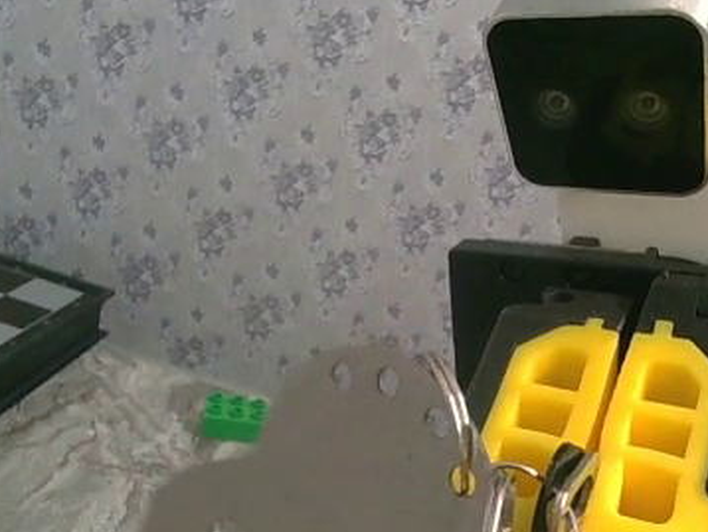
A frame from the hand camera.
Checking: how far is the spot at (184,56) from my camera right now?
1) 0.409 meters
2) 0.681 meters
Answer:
2
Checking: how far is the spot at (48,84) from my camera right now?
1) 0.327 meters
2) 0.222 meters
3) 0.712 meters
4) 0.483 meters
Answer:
3
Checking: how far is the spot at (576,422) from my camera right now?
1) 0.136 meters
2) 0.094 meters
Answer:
1
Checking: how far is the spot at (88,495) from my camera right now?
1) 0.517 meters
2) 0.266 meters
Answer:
1
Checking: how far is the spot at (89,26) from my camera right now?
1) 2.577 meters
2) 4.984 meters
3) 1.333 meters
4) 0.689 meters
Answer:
4
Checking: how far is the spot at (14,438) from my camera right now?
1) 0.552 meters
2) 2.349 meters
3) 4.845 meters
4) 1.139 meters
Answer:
1
